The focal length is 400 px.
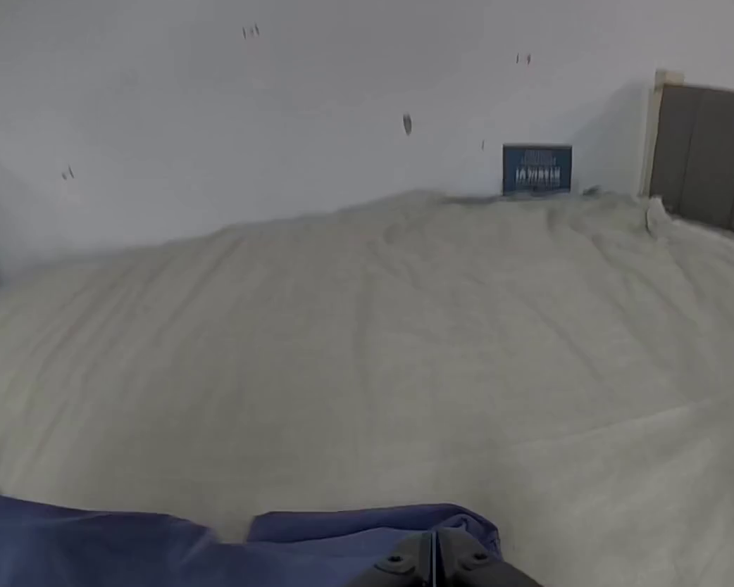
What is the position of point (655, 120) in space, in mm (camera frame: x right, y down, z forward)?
(647, -447, 731)

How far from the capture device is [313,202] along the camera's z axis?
99.3cm

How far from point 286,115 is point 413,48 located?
32.7cm

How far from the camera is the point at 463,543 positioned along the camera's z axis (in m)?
0.08

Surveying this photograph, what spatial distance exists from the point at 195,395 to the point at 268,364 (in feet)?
0.28

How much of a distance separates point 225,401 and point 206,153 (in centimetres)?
78.5

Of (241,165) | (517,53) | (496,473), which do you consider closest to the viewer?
(496,473)

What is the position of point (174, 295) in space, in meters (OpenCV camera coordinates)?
(-0.320, -0.006, 0.627)

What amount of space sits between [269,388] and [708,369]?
1.428 feet

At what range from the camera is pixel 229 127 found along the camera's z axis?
3.016 ft

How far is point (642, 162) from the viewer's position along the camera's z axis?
2.768 feet

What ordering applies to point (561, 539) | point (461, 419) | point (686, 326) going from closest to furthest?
1. point (561, 539)
2. point (461, 419)
3. point (686, 326)

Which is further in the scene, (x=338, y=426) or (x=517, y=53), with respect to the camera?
(x=517, y=53)

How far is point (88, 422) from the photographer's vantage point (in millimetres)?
375

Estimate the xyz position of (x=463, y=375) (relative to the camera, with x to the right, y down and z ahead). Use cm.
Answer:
(8.7, 7.4, 35.0)

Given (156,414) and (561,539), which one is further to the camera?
(156,414)

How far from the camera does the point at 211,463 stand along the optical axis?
0.31m

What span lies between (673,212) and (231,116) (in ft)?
3.36

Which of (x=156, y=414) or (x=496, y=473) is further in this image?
(x=156, y=414)

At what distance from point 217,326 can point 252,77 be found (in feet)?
2.17

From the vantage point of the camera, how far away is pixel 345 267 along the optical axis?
0.60 metres

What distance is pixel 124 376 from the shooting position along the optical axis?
440 millimetres

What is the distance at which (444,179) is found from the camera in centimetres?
94.6
